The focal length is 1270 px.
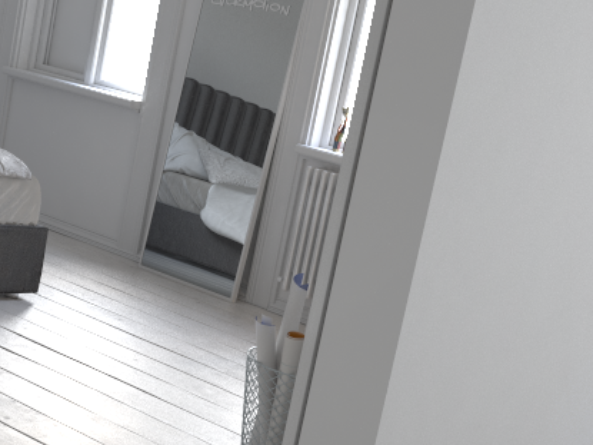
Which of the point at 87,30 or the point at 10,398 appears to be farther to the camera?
the point at 87,30

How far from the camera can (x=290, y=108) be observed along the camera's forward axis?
6.14 meters

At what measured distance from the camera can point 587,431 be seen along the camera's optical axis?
399cm

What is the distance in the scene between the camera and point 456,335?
320 cm

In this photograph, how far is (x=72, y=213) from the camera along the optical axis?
7133mm

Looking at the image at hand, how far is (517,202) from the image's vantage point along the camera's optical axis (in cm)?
328

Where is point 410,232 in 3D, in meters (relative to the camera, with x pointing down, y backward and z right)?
(0.02, -2.99, 0.27)

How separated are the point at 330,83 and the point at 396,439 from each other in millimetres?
3223

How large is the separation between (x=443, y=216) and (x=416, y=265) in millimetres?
139

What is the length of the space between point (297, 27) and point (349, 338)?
3.26 m

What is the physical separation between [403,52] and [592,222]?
952mm

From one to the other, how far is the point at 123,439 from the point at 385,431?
1.05 metres

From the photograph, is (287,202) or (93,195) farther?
(93,195)

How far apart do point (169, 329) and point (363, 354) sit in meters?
2.39

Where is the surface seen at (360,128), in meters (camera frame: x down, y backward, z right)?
(-0.23, -3.10, 0.16)

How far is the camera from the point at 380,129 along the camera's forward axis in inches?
120

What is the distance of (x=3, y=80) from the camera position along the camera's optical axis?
295 inches

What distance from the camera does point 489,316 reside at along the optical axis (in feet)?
10.9

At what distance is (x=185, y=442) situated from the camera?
12.7ft

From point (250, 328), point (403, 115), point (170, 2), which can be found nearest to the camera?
point (403, 115)

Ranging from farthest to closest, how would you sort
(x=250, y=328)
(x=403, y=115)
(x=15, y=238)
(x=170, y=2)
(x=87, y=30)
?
(x=87, y=30), (x=170, y=2), (x=250, y=328), (x=15, y=238), (x=403, y=115)

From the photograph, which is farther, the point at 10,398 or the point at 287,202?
the point at 287,202

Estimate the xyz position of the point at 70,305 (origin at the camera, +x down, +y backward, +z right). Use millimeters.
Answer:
(355, -5420, -961)
